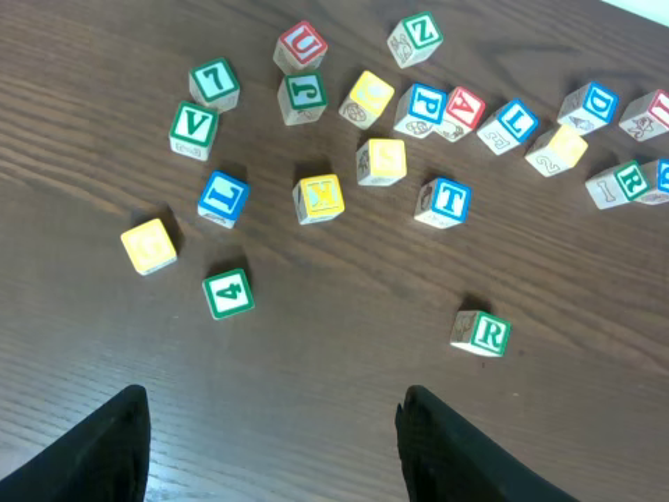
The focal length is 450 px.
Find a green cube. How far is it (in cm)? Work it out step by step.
Pixel: (229, 293)
Edge pixels: (221, 273), (235, 314)
Apparent size = sqrt((235 - 221)**2 + (314 - 273)**2) = 43 px
True size ~ 3.1 cm
Distance from the camera = focal length * true size / apparent size = 450 * 3.1 / 43 = 32.4 cm
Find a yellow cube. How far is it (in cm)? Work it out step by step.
Pixel: (148, 246)
Edge pixels: (138, 226), (159, 268)
Apparent size = sqrt((159 - 138)**2 + (268 - 226)**2) = 47 px
True size ~ 3.4 cm
Distance from the camera = focal length * true size / apparent size = 450 * 3.4 / 47 = 32.6 cm
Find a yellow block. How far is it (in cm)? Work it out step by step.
Pixel: (371, 92)
Edge pixels: (357, 83), (386, 103)
Apparent size = sqrt((386 - 357)**2 + (103 - 83)**2) = 35 px
True size ~ 2.8 cm
Distance from the camera = focal length * true size / apparent size = 450 * 2.8 / 35 = 36.0 cm
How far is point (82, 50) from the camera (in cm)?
36.3
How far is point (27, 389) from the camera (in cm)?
32.3
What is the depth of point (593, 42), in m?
0.447
